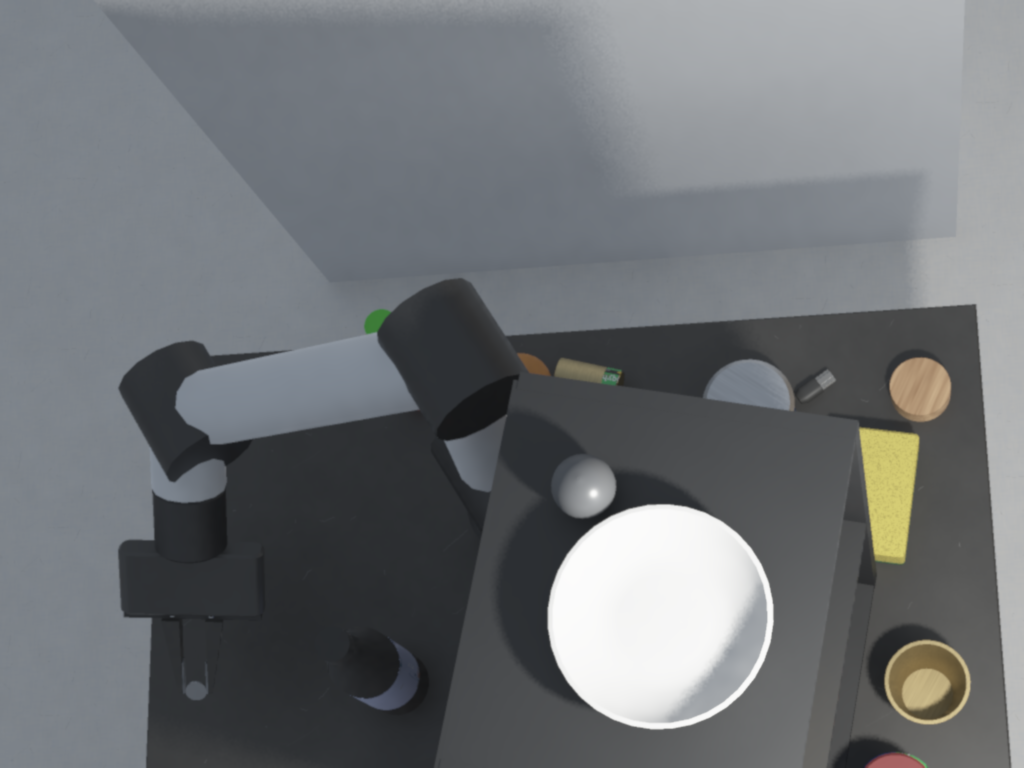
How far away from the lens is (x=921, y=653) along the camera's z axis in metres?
1.840

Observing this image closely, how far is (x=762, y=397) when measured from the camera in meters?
1.946

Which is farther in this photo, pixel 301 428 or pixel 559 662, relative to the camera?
pixel 301 428

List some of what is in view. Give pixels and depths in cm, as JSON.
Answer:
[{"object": "cylinder", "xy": [920, 389], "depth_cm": 193.2}, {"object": "ball", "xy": [583, 486], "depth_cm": 138.2}]

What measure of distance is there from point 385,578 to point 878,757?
50.5cm

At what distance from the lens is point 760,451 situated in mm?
1410

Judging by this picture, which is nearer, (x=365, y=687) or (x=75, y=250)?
(x=365, y=687)

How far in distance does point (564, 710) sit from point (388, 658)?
46.6 cm

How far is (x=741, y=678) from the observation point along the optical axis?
4.420ft

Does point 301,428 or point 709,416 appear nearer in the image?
point 709,416

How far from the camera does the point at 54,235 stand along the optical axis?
290.7 centimetres

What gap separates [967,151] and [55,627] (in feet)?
4.355

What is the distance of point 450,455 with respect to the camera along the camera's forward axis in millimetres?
1820

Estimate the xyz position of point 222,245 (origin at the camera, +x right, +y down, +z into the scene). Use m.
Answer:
(-0.391, -0.187, 2.855)

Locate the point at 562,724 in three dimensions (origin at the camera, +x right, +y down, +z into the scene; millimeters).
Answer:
(33, 223, 1384)

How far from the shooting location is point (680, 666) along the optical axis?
4.514 feet

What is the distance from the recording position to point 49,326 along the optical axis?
287.0 cm

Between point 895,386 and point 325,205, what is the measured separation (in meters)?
0.861
